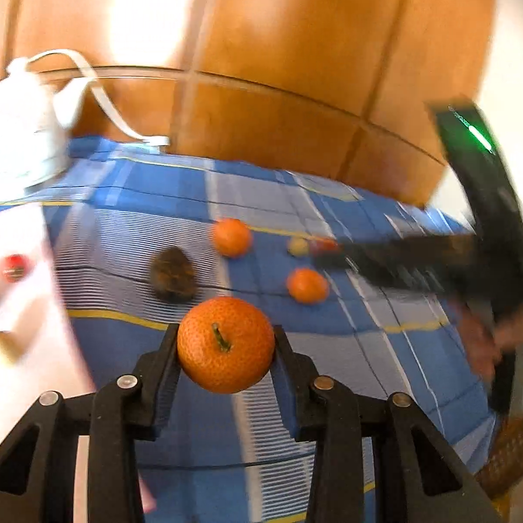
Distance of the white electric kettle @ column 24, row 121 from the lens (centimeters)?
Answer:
23.4 cm
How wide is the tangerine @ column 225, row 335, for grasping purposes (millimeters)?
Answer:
37 mm
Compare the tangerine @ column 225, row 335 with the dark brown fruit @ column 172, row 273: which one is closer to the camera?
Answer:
The tangerine
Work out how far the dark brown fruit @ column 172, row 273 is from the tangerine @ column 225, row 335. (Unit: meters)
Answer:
0.128 m
